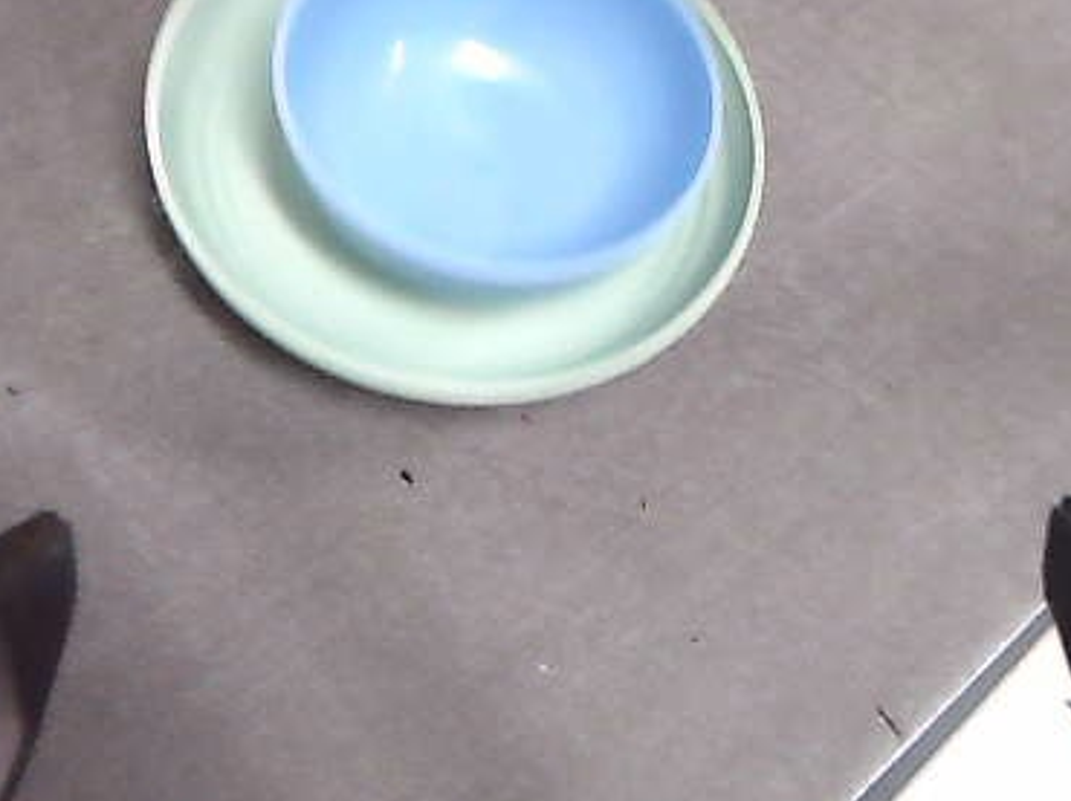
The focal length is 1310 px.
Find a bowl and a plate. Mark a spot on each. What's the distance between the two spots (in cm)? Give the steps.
Bowl: pixel (487, 96), depth: about 47.8 cm
Plate: pixel (241, 212), depth: about 43.9 cm
Offset across the image: about 9.1 cm
Depth offset = 47.8 - 43.9 = 3.9 cm
Total distance = sqrt(offset across the image^2 + depth offset^2) = sqrt(9.1^2 + 3.9^2) = 9.9 cm
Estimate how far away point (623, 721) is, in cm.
36.8
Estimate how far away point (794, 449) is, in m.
0.428
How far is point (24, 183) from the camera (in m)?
0.452
